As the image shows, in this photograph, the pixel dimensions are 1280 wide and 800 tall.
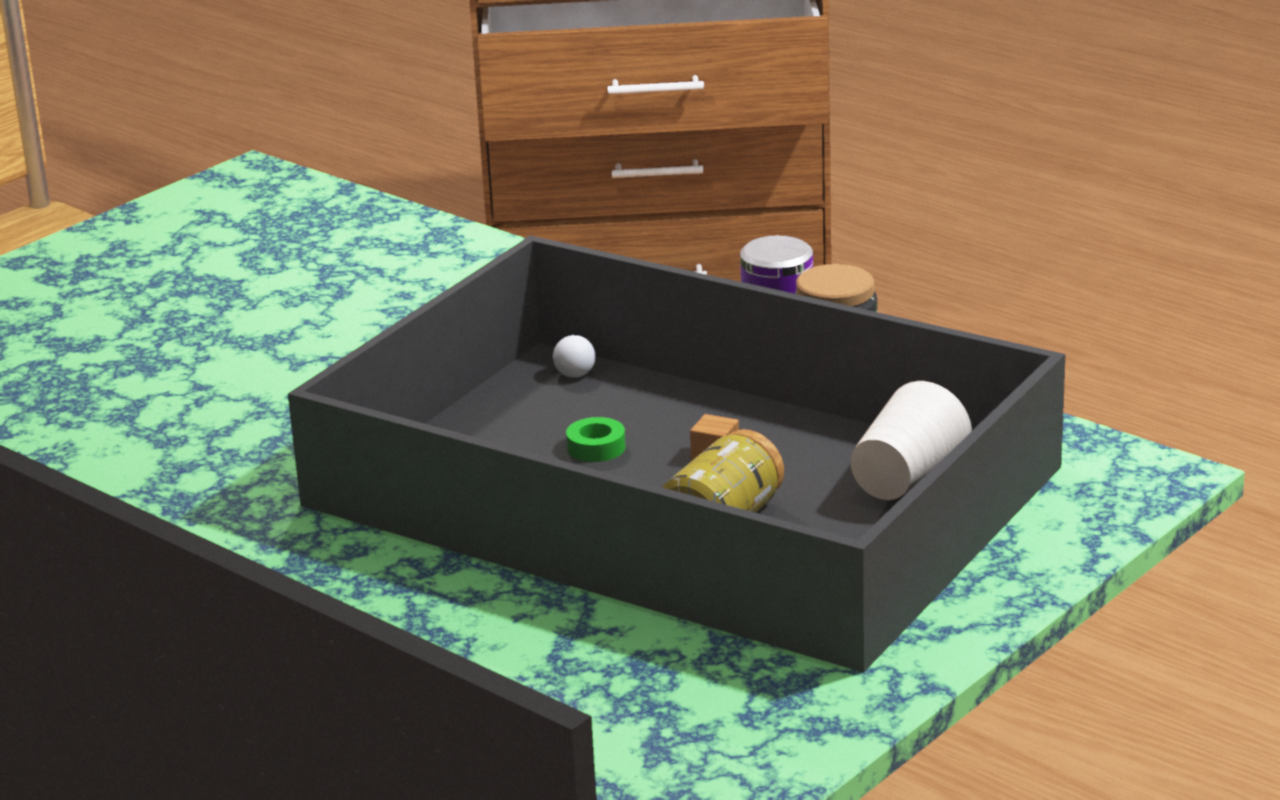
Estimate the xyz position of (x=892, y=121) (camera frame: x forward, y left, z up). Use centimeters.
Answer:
(513.6, -48.5, 53.4)

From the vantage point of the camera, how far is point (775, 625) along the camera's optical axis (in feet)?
7.44

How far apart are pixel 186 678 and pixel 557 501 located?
1.319ft

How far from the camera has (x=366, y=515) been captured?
248.6 cm

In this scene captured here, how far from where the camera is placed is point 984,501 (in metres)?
2.39

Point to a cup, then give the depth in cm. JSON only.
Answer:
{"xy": [908, 439], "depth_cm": 244.1}

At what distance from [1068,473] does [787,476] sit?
0.868ft

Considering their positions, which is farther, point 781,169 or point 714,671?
point 781,169

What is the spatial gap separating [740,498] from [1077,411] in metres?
1.75

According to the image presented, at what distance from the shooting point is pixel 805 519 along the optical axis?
246.1 centimetres

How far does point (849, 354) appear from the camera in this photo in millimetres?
2600

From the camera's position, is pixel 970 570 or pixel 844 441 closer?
pixel 970 570

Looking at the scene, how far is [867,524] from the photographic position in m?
2.45

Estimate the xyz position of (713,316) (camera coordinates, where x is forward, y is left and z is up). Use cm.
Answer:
(267.1, -7.3, 8.3)

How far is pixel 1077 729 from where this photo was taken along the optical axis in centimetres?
331.9

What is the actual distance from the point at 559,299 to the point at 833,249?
6.246 feet

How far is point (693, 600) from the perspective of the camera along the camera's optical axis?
7.571 ft

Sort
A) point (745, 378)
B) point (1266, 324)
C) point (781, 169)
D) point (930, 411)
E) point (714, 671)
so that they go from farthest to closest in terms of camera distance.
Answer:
point (1266, 324)
point (781, 169)
point (745, 378)
point (930, 411)
point (714, 671)
